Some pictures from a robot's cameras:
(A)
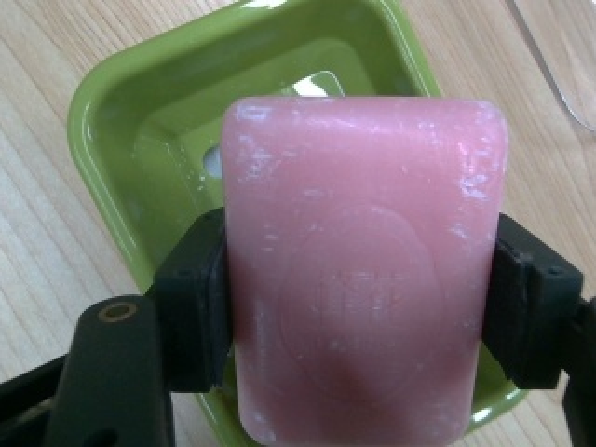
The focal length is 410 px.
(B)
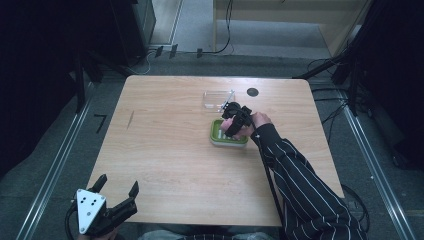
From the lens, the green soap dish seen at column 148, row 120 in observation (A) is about 11 cm away.
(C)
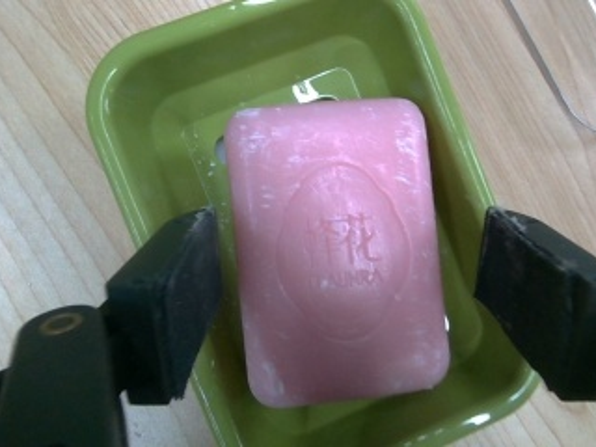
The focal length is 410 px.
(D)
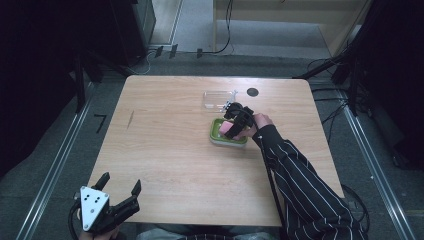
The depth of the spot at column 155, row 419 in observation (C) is 13 cm.
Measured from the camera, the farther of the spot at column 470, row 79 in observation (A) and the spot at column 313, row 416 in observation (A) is the spot at column 470, row 79 in observation (A).
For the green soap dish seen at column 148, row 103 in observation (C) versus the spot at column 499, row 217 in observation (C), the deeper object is the green soap dish seen at column 148, row 103 in observation (C).
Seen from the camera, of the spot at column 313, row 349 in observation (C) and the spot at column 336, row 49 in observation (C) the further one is the spot at column 336, row 49 in observation (C).
